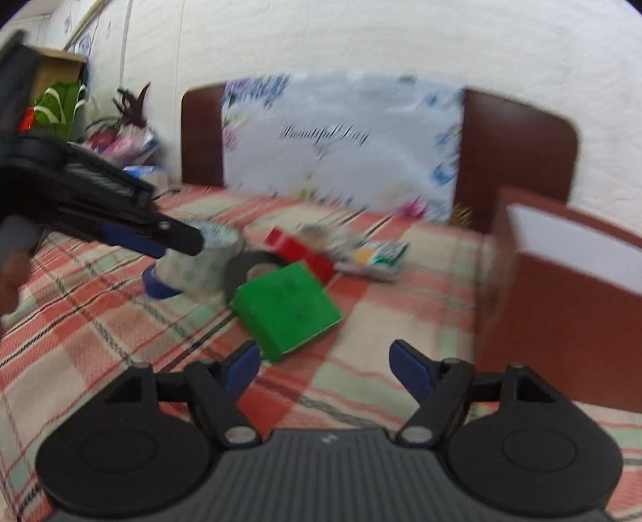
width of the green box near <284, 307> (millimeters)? It measures about 65 mm.
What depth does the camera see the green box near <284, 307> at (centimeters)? The green box near <284, 307> sits about 20.9 cm away.
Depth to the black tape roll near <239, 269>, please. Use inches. That's 9.8 in.
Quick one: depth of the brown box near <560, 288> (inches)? Approximately 5.0 in.
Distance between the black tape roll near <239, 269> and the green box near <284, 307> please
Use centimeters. It comes to 6.6 cm.
